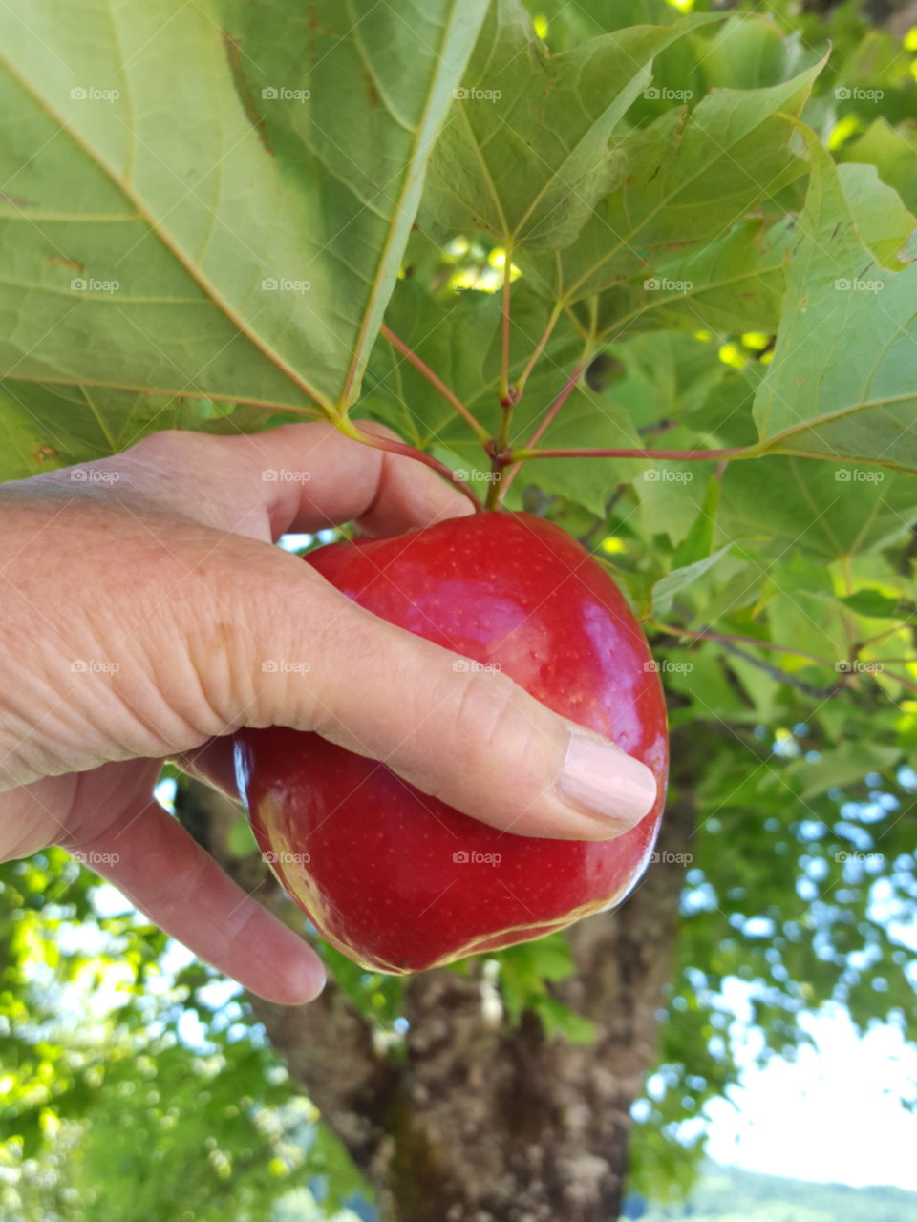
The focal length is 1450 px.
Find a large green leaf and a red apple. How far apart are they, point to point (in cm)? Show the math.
Large green leaf: at (681, 186), depth ~ 24.9 cm
Red apple: at (415, 838), depth ~ 23.8 cm
Gap across the image ~ 11.9 cm
Depth gap = 24.9 - 23.8 = 1.1 cm
Straight-line distance = sqrt(gap across the image**2 + depth gap**2) = sqrt(11.9**2 + 1.1**2) = 12.0 cm
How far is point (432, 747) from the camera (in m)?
0.221
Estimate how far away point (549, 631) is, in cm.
24.1
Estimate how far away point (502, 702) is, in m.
0.221
